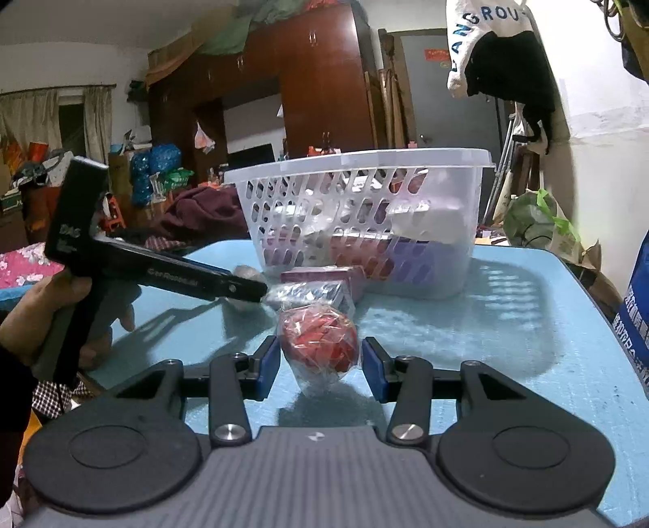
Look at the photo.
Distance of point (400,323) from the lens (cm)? 23.2 centimeters
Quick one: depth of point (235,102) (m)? 2.847 meters
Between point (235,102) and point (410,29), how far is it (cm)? 199.1 centimeters
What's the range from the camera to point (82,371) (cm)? 18.7 centimeters
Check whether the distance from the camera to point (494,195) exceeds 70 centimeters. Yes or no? yes
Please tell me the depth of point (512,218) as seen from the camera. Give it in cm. 79.5 centimeters
